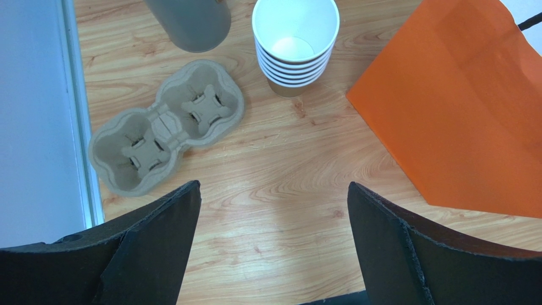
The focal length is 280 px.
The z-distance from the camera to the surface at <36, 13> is 45 centimetres.
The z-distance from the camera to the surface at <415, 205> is 41 centimetres.
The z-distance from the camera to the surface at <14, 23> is 40 centimetres.
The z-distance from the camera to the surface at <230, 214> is 41 centimetres.
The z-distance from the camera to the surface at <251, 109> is 43 centimetres.
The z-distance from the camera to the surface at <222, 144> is 42 centimetres.
